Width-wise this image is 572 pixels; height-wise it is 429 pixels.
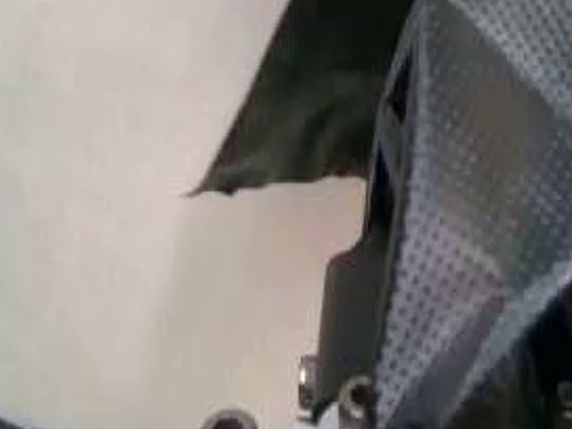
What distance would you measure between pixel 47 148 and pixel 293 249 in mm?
139

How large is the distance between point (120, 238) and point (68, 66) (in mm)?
84

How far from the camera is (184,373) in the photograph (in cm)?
45.4

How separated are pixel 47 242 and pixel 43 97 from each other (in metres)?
0.07

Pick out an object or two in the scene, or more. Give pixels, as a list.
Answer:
- film (509, 213)

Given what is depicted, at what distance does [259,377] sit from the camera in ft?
1.49

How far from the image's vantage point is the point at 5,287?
42.2 centimetres

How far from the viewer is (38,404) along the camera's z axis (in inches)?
18.55

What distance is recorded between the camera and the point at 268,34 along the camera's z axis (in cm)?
34.0

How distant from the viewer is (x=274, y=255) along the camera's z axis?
0.41m

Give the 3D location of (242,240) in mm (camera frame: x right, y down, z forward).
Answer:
(-23, 12, 401)

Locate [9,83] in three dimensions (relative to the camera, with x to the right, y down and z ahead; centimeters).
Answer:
(-13.5, -4.9, 35.7)

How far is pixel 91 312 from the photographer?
1.412ft

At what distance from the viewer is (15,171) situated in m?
0.38

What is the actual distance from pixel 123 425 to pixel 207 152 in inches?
7.21
